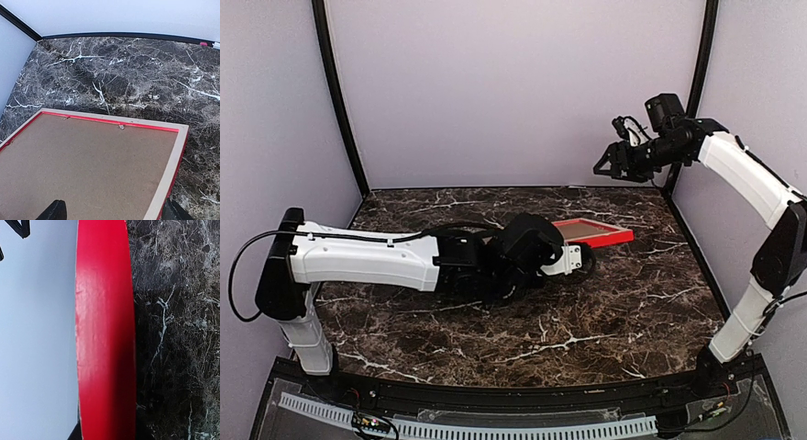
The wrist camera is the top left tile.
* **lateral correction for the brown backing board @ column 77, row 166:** Left
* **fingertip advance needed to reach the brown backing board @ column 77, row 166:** 16.7 cm
